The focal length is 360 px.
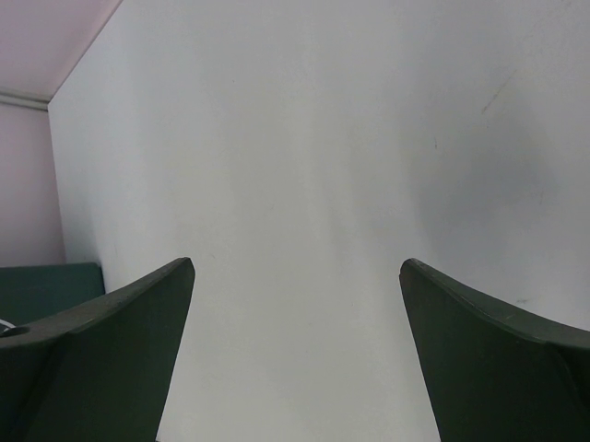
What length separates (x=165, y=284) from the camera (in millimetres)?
120

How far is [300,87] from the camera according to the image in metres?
0.35

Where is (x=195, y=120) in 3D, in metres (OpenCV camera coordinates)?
(-0.133, -0.133, 0.462)

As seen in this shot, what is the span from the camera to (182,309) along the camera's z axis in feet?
0.45

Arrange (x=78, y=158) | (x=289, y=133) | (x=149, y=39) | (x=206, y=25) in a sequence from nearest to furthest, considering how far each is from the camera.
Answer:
(x=289, y=133) < (x=206, y=25) < (x=149, y=39) < (x=78, y=158)

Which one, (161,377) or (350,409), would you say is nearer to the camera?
(161,377)

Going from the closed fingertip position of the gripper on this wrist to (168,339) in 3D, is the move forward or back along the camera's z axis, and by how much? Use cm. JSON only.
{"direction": "back", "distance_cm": 2.7}

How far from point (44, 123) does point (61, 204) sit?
0.22 m

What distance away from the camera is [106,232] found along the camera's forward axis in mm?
641

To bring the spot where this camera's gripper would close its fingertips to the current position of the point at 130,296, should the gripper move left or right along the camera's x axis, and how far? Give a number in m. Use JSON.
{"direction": "left", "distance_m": 0.046}

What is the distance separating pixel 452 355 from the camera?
100mm

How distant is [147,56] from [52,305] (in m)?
0.42

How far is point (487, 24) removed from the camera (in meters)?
0.25

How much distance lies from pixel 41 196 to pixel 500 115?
91.5 cm

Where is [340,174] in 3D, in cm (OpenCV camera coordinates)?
(3.8, -4.4, 32.8)

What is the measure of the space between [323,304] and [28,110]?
87.9 cm

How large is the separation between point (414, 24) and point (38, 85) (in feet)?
2.80

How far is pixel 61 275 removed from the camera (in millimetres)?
597

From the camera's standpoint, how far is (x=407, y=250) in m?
0.29

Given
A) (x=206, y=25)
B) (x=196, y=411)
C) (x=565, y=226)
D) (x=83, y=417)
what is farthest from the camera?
(x=196, y=411)

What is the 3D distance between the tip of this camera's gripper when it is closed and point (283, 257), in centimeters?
22.7

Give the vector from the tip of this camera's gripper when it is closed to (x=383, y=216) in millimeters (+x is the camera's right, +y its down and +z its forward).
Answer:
(72, -22, 153)

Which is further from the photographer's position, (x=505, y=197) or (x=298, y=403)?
(x=298, y=403)

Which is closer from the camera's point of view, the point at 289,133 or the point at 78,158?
the point at 289,133

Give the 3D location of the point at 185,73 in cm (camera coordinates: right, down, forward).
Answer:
(-15.0, -19.9, 47.4)

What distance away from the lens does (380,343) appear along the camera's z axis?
308 mm

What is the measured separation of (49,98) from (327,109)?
0.81 metres
